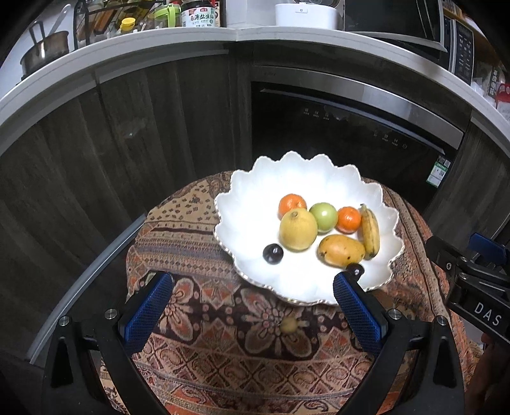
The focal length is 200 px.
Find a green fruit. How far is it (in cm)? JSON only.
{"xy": [324, 214], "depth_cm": 28.2}
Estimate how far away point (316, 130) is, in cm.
47.3
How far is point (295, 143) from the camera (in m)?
0.539
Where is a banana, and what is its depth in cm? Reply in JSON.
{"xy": [369, 222], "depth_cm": 27.0}
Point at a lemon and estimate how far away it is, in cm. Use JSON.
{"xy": [298, 225], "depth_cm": 25.1}
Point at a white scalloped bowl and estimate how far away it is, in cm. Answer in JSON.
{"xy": [248, 225], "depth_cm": 30.6}
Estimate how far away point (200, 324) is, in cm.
21.8
